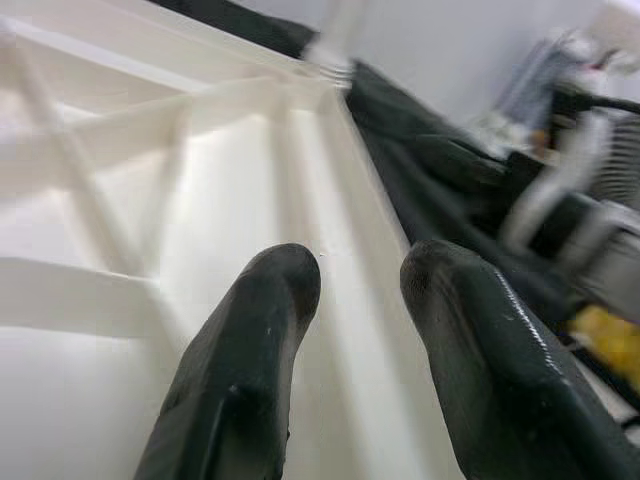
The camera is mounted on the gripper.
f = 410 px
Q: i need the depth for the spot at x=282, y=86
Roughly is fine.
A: 34 cm from the camera.
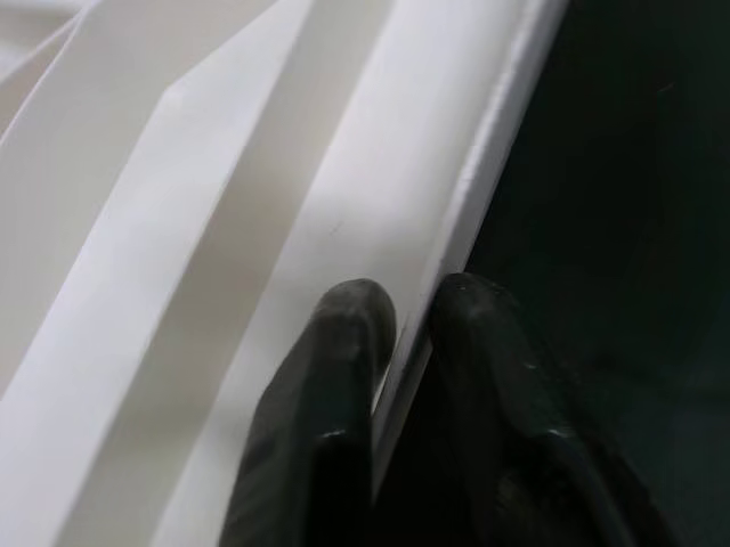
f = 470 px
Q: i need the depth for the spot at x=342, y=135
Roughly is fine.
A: 16 cm from the camera.
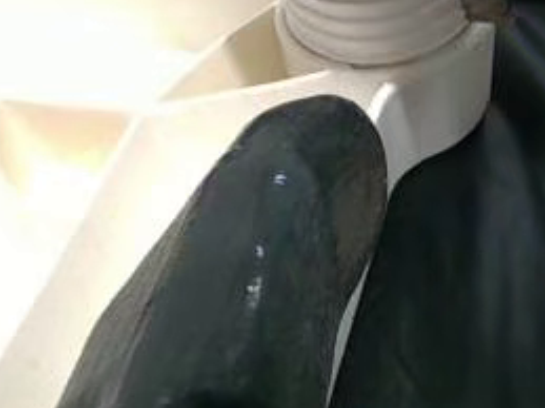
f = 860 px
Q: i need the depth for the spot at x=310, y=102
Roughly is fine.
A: 10 cm from the camera.
